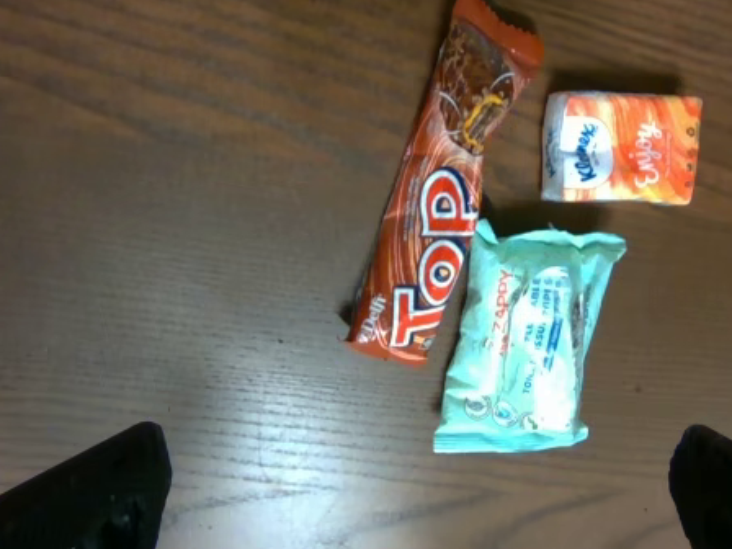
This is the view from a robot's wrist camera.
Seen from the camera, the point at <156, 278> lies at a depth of 0.26 m.
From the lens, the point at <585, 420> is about 0.31 m away.
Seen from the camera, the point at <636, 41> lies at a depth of 0.25 m.
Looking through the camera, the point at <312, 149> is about 0.25 m away.
